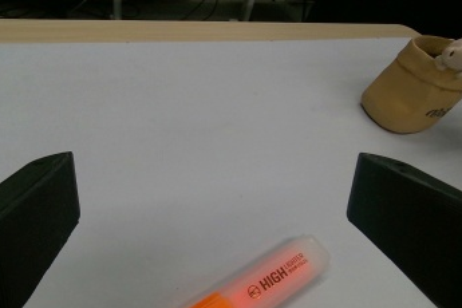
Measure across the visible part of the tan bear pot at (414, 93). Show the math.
True size ≈ 7.4 cm
Opposite edges: (394, 61), (445, 114)
Size in the image = √((445 − 394)² + (114 − 61)²) = 74 px
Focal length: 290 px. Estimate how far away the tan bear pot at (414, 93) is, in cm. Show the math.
Depth = focal length × true size / size in the image = 290 × 7.4 / 74 = 29.0 cm
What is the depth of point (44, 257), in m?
0.074
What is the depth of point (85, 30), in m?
0.368
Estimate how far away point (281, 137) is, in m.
0.277
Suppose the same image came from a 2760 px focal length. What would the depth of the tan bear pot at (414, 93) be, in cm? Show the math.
Depth = focal length × true size / size in the image = 2760 × 7.4 / 74 = 276.0 cm
